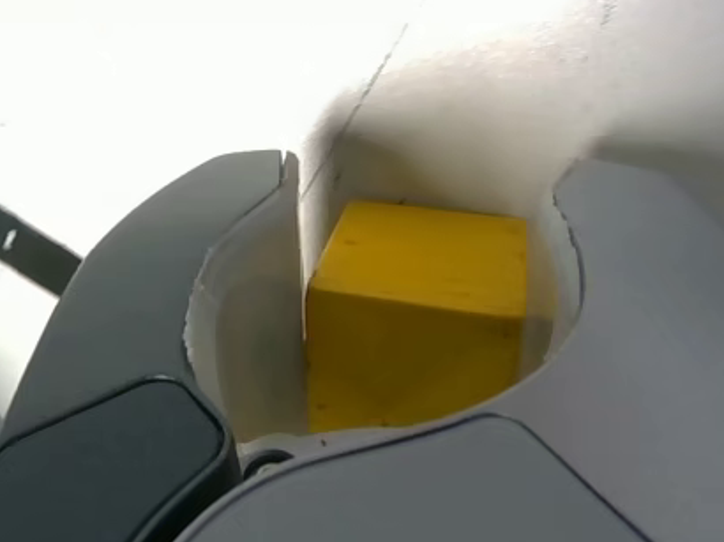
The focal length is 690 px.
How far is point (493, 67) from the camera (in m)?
0.143
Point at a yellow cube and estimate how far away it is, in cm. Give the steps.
Pixel: (415, 301)
Endpoints: (306, 316), (523, 316)
Size in pixels = 523 − 306 = 217 px
True size ≈ 3.9 cm
Distance from the camera = focal length × true size ÷ size in pixels = 690 × 3.9 ÷ 217 = 12.4 cm
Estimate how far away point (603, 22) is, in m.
0.133
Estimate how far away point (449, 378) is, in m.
0.125
